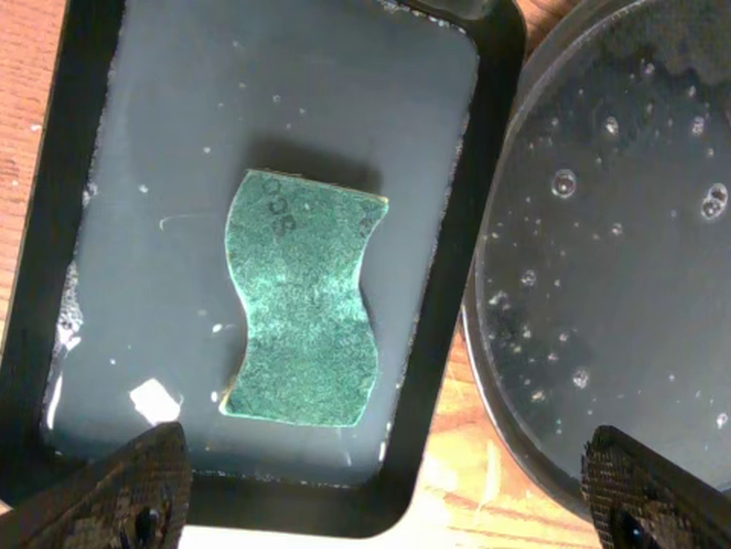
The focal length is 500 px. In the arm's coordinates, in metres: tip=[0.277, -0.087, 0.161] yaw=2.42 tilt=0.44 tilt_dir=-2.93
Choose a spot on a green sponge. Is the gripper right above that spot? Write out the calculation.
Green sponge: pixel (300, 298)
Spot straight below the gripper: (305, 315)
Offset right in the image ≈ -0.003 m
Offset up in the image ≈ 0.008 m
Image right, in the arm's axes = (cos(yaw), sin(yaw)) = (cos(2.42), sin(2.42)) = (-0.751, 0.661)
Image up, in the arm's axes = (-sin(yaw), cos(yaw)) = (-0.661, -0.751)
Move = offset right × image right + offset up × image up = -0.003 × (-0.751, 0.661) + 0.008 × (-0.661, -0.751) = (-0.003, -0.008) m
Target = tip + move = (0.277, -0.087) + (-0.003, -0.008) = (0.274, -0.095) m
Distance to move = √((-0.003)² + (-0.008)²) = 0.009 m
Lined up (within 0.02 m)? 0.009 < 0.02, so yes
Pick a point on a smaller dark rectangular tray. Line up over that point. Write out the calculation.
Smaller dark rectangular tray: pixel (125, 138)
Spot straight below the gripper: (305, 315)
Offset right in the image ≈ -0.080 m
Offset up in the image ≈ 0.082 m
Image right, in the arm's axes = (cos(yaw), sin(yaw)) = (cos(2.42), sin(2.42)) = (-0.751, 0.661)
Image up, in the arm's axes = (-sin(yaw), cos(yaw)) = (-0.661, -0.751)
Move = offset right × image right + offset up × image up = -0.080 × (-0.751, 0.661) + 0.082 × (-0.661, -0.751) = (0.006, -0.114) m
Target = tip + move = (0.277, -0.087) + (0.006, -0.114) = (0.283, -0.201) m
Distance to move = √(0.006² + (-0.114)²) = 0.114 m
Lined up before moving (within 0.02 m)? 0.114 ≥ 0.02, so no
